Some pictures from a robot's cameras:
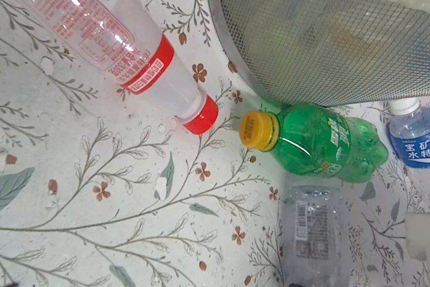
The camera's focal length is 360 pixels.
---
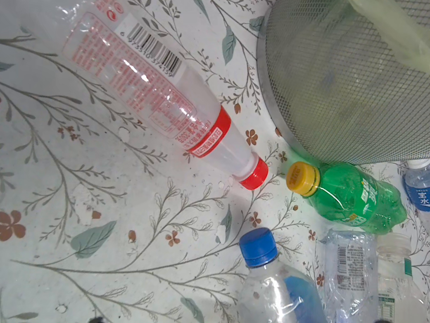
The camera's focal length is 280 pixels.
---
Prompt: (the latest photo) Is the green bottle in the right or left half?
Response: Right.

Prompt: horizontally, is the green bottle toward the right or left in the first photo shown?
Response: Right.

